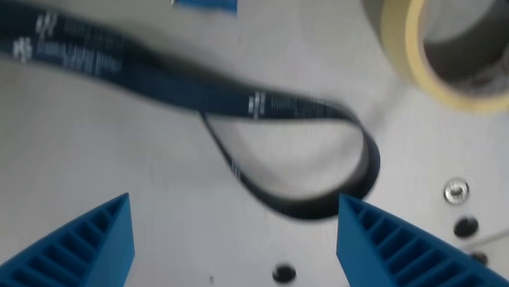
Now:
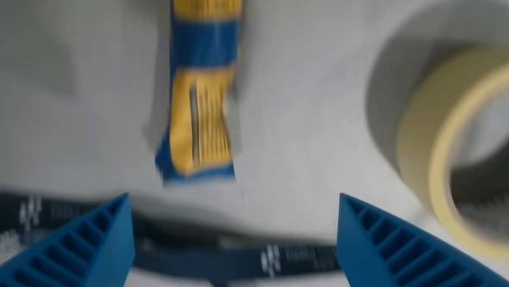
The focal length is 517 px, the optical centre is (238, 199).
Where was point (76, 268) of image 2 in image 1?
on the gripper
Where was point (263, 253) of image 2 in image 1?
[251, 98]
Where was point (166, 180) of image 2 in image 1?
[176, 0]
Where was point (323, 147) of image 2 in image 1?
[317, 4]
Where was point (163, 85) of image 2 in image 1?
out of view
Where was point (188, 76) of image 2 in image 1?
out of view
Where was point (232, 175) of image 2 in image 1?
[234, 10]
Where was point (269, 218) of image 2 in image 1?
[261, 68]
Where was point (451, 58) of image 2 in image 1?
out of view
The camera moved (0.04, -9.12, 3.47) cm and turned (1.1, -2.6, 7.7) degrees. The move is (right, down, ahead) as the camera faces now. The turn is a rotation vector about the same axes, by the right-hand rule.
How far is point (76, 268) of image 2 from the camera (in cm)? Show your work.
Same point in image 1: it moves with the camera, so can't triangulate
Depth ~ 11.8 cm
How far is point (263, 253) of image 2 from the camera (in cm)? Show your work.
Same point in image 1: (251, 98)
Lens distortion: small
Corrected for the turn = (251, 98) rotated by (-1.1, 2.6, -7.7) degrees = (261, 106)
Shift in y = 106 - 253 = -147 px
Pixels from centre = 106 - 199 = -93 px
Depth = (focal length * move down - pixels from centre * move ahead) / shift = (517 * (-9.12) - (-93) * 3.47) / (-147) = (-4715.04 - (-322.71)) / (-147) = -4392.33 / (-147) = 29.9 cm
